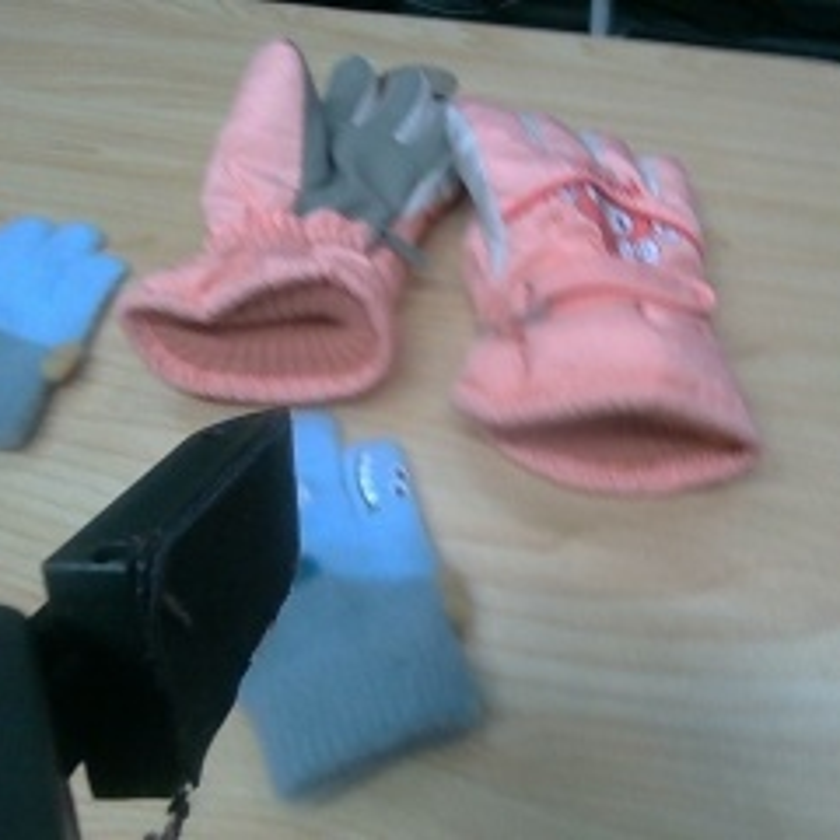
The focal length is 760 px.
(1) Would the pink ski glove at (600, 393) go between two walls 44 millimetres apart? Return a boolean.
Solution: false
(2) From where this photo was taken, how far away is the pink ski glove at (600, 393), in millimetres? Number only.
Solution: 222
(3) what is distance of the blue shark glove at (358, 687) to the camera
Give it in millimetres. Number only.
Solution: 196
